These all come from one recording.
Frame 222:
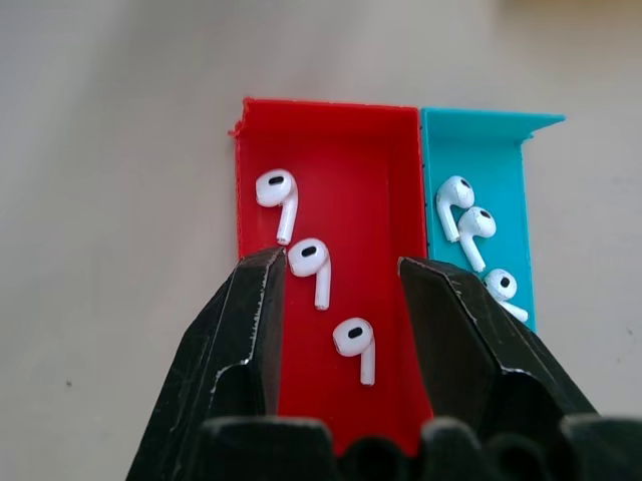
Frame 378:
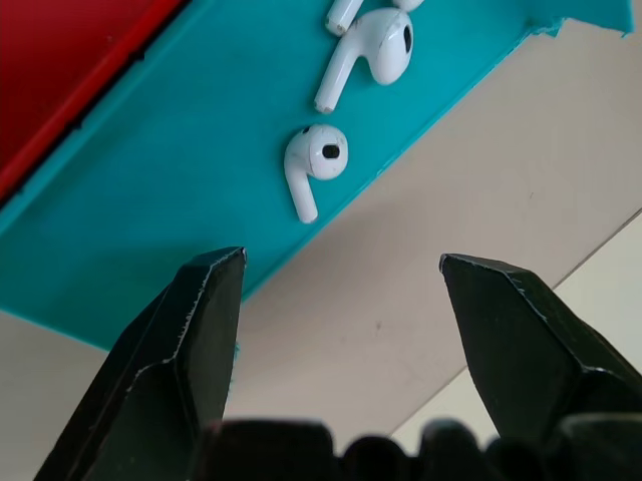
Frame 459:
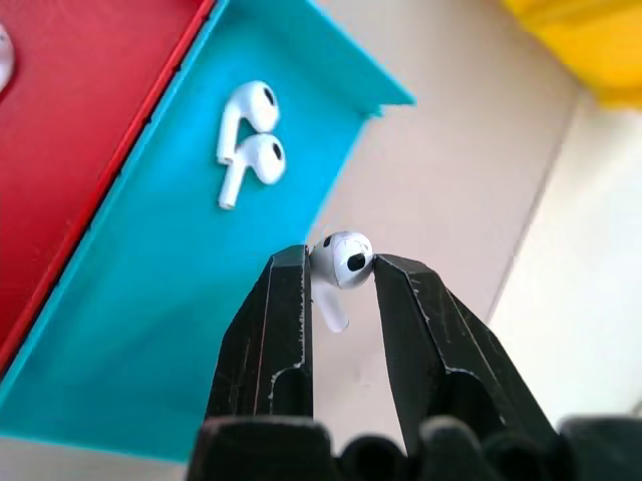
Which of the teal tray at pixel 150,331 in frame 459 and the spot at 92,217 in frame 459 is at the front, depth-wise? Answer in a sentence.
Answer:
Weighing the teal tray at pixel 150,331 in frame 459 against the spot at 92,217 in frame 459 for camera distance, the nearer is the spot at 92,217 in frame 459.
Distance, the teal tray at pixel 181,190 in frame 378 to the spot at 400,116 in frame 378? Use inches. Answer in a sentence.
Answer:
In the real scene, the teal tray at pixel 181,190 in frame 378 and the spot at 400,116 in frame 378 are separated by 2.6 in, point to point.
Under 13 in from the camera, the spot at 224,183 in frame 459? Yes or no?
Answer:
Yes
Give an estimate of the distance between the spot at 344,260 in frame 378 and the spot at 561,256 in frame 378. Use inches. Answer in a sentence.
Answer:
The straight-line distance between the spot at 344,260 in frame 378 and the spot at 561,256 in frame 378 is 4.4 in.
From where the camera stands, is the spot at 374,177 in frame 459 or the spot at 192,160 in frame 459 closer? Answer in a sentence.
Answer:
Looking at the spot at 374,177 in frame 459 and the spot at 192,160 in frame 459, what sits nearer the lens is the spot at 192,160 in frame 459.
